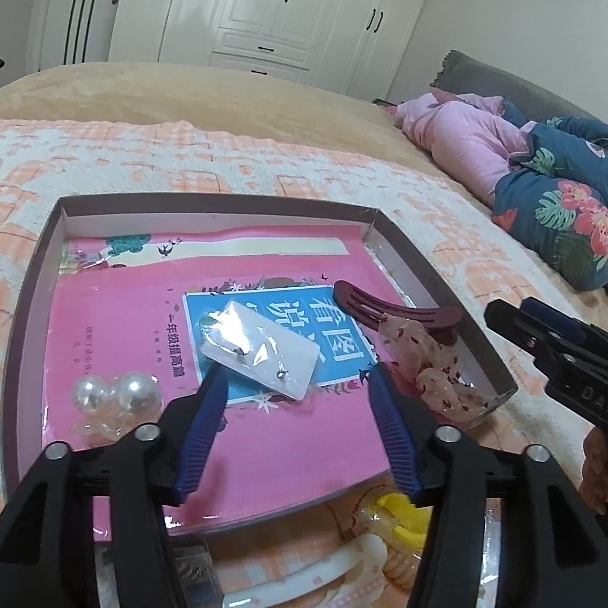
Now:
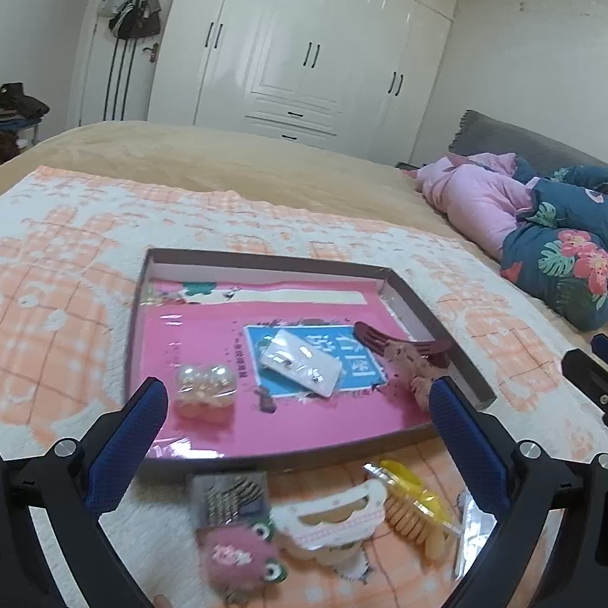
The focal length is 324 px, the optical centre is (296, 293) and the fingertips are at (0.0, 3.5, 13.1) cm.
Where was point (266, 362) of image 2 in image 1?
[209, 354]
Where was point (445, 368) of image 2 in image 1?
[452, 346]
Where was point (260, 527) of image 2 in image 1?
out of view
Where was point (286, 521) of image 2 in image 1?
out of view
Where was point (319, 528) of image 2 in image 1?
out of view
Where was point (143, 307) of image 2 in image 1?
[53, 278]
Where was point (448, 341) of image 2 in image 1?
[457, 309]
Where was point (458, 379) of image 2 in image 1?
[468, 361]
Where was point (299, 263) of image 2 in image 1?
[261, 203]
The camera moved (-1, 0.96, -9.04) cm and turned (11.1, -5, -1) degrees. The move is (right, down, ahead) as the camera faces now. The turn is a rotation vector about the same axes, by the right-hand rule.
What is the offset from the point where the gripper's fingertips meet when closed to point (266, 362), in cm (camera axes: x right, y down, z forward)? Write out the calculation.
In image 1: (209, 354)
Lens distortion: small
Corrected for the turn = (209, 354) rotated by (-11.1, 5, 1) degrees = (233, 419)
Parallax in y = 419 - 362 = 57 px
Pixels from centre = 419 - 293 = 126 px
Depth = (focal length * move down - pixels from centre * move ahead) / parallax = (324 * 0.96 - 126 * (-9.04)) / 57 = (311.04 - (-1139.04)) / 57 = 1450.08 / 57 = 25.4 cm
Right of the camera: about -2.4 cm
Down from the camera: about 5.6 cm
From the fingertips = (right, down, depth) - fingertips = (-2.4, 5.6, 25.4) - (0.0, 3.5, 13.1) = (-2.4, 2.1, 12.3) cm
Between the fingers? no
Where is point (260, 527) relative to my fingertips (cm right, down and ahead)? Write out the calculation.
In image 1: out of view, so can't triangulate
Depth by eye: about 13.3 cm
Right of the camera: about -1.8 cm
Down from the camera: about 12.0 cm
From the fingertips = (right, down, depth) - fingertips = (-1.8, 12.0, 13.3) - (0.0, 3.5, 13.1) = (-1.8, 8.5, 0.2) cm
Between the fingers? no
